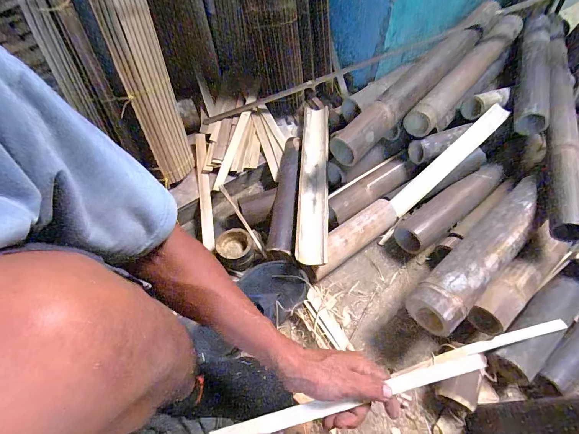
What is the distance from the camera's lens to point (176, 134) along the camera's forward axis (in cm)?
70.1

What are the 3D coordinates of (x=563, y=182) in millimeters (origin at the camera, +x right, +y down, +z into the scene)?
(510, -65, 570)

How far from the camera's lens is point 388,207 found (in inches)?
27.80

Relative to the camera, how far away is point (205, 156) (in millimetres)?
760

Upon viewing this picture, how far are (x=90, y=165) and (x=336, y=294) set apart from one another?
537mm

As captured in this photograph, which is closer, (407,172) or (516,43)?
(407,172)

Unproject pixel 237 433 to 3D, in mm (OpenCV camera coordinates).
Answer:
(-59, 246, 347)

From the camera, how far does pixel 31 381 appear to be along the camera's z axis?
0.390ft

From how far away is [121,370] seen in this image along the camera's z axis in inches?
5.80

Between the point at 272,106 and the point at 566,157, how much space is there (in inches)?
26.17

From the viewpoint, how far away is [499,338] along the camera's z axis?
53.8cm

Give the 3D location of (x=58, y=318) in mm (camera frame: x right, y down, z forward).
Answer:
(-101, 44, 133)

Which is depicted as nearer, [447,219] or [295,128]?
[447,219]

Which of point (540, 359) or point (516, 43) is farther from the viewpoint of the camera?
point (516, 43)

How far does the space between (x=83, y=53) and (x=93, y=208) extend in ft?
1.41

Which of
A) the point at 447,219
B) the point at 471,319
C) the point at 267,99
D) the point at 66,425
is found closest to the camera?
the point at 66,425

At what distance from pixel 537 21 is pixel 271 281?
98.8cm

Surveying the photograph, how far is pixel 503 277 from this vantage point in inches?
21.84

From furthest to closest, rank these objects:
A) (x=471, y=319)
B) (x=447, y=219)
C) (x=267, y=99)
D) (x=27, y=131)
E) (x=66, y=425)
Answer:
(x=267, y=99) → (x=447, y=219) → (x=471, y=319) → (x=27, y=131) → (x=66, y=425)

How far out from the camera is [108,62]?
0.53 meters

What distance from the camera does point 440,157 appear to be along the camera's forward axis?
0.73 metres

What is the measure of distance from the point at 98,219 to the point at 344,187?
56.5 cm

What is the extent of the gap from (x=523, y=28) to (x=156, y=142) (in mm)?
1011
